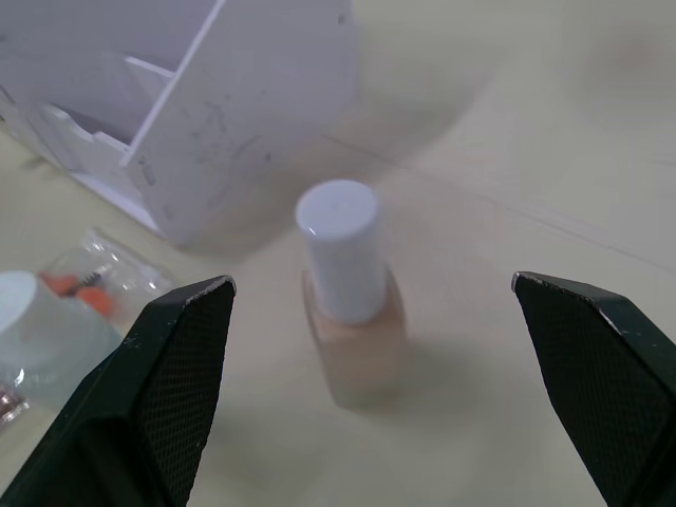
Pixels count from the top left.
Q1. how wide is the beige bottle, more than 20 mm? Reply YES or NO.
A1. YES

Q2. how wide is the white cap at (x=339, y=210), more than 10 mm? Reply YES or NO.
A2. YES

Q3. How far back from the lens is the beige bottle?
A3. 127 mm

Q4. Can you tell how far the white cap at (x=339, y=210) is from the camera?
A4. 115 mm

